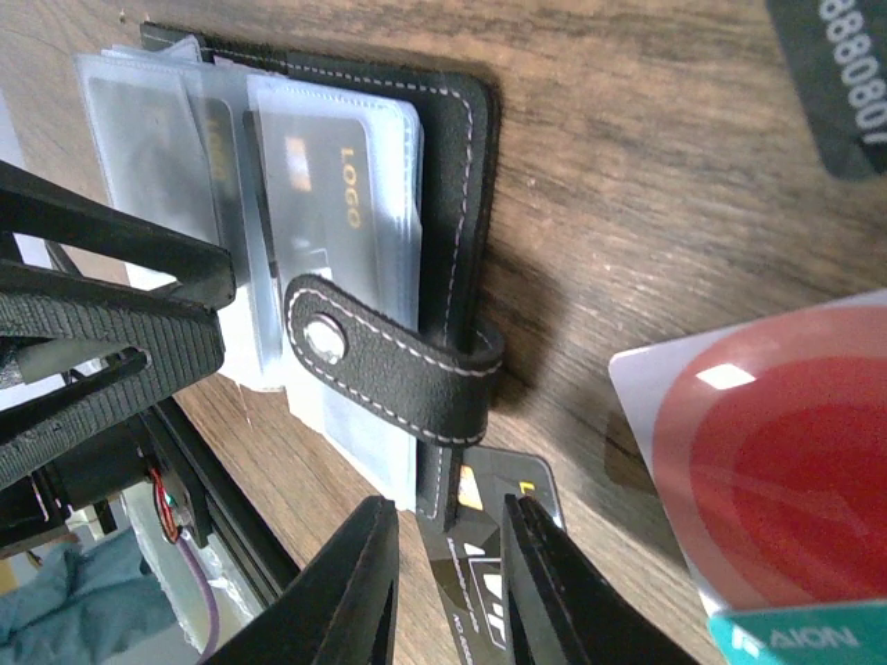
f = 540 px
Using the camera's axis convention (x right, y down, z forward), give the vector in millimeters that goes from the gripper's fingertips to the black card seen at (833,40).

(38, -64, -42)

Along the camera axes (x right, y down, z forward), how far is the red circle from the camera in each direction? Give signed values in millimeters.

(44, 18, 71)

